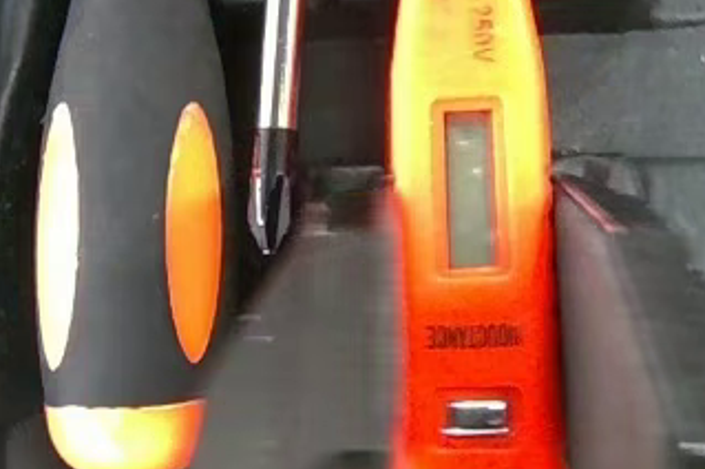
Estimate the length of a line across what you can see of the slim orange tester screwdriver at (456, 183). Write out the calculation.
True size ≈ 1.6 cm
Edges: (392, 183), (551, 183)
Size in the image = 551 − 392 = 159 px
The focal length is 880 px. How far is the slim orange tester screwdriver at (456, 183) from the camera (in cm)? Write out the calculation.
Distance = focal length × true size / size in the image = 880 × 1.6 / 159 = 8.9 cm
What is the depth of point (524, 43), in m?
0.095
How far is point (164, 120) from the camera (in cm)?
10.5
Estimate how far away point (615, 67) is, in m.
0.116
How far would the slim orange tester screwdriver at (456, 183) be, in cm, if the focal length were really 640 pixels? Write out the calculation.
Distance = focal length × true size / size in the image = 640 × 1.6 / 159 = 6.4 cm
